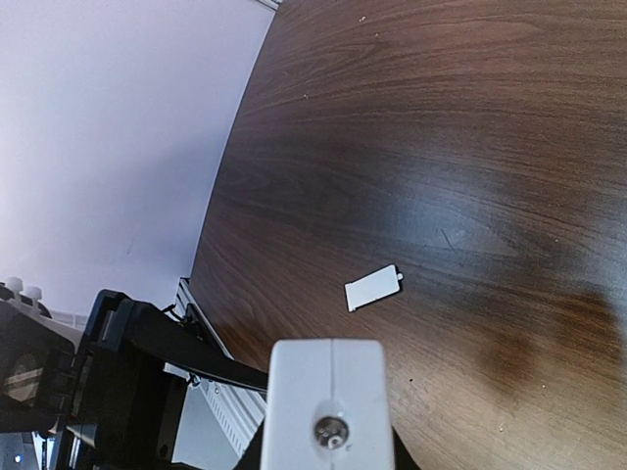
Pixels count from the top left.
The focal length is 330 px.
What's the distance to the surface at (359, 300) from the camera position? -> It's roughly 302 millimetres from the lens.
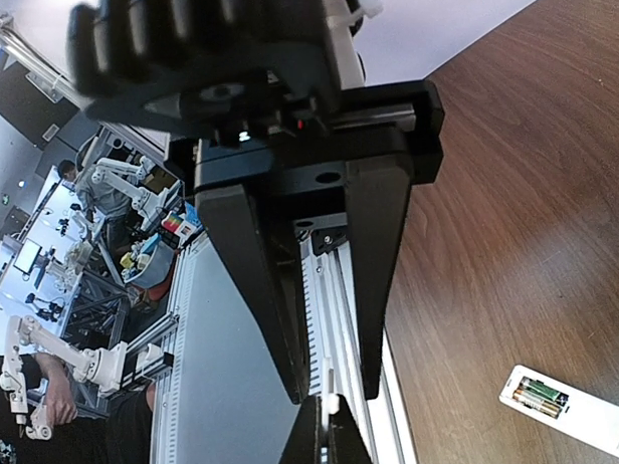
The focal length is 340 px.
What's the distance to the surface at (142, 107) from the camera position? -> It's roughly 48 millimetres from the lens.
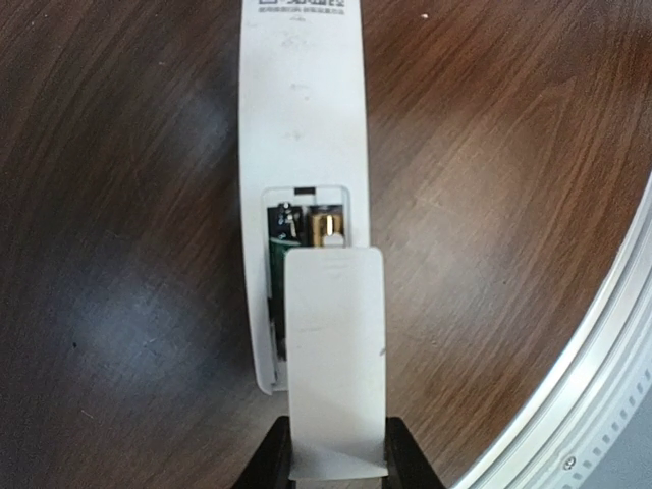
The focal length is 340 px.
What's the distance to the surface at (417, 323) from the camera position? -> It's roughly 126 millimetres from the lens.
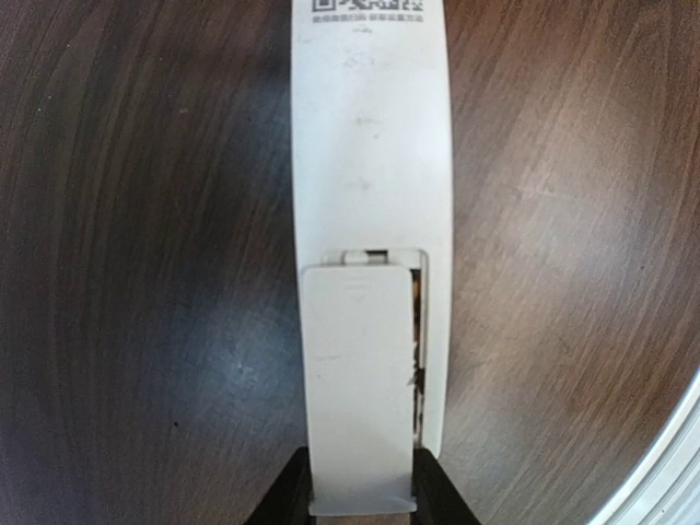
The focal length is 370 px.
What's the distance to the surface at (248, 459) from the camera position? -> It's roughly 120 millimetres from the lens.
